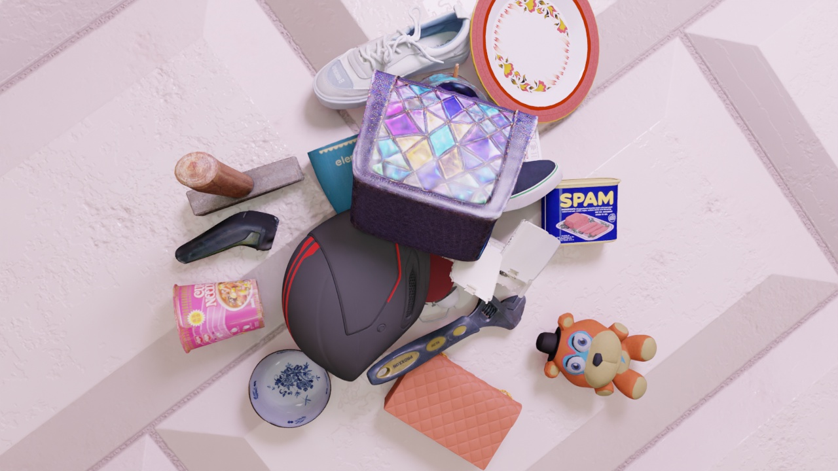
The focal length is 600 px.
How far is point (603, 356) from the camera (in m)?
0.849
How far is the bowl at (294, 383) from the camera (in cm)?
86.6
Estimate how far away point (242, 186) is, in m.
0.706
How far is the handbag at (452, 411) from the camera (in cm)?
88.4
